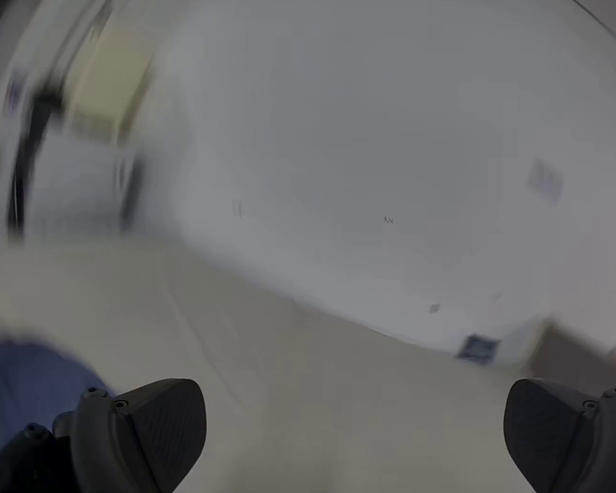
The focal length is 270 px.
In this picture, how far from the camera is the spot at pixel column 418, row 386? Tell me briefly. 677 mm from the camera.
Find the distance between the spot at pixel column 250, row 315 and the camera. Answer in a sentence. The camera is 850 mm from the spot at pixel column 250, row 315.
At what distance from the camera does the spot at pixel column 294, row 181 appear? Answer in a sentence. Its depth is about 1148 mm.
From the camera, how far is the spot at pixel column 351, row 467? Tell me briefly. Looks like 361 mm.
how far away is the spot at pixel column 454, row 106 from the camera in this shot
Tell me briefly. Roughly 984 mm from the viewpoint.
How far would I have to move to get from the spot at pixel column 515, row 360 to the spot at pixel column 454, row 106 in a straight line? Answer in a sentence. My estimate is 1289 mm.
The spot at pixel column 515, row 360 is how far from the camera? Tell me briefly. Around 996 mm.
